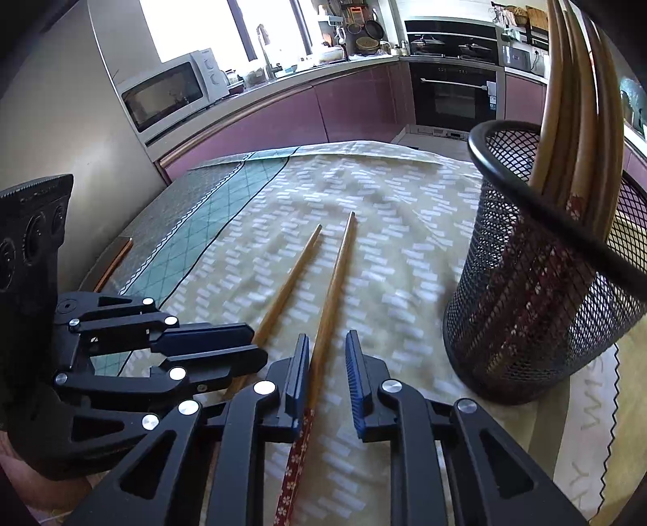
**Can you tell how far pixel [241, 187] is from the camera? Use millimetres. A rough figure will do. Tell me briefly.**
It's roughly 272 mm from the lens.

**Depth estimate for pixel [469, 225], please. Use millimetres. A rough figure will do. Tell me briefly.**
Roughly 155 mm.

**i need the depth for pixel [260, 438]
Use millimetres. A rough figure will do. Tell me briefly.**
62 mm, roughly.

